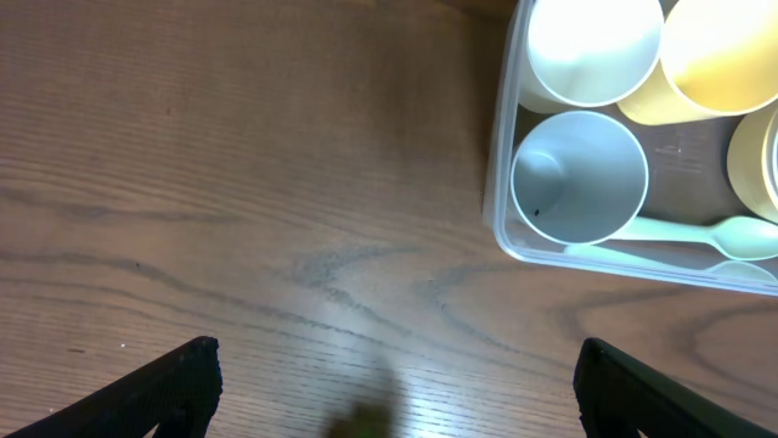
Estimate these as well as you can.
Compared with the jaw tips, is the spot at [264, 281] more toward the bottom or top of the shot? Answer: top
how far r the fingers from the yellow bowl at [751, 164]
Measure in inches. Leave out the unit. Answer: 12.2
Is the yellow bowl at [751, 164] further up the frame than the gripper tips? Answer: yes
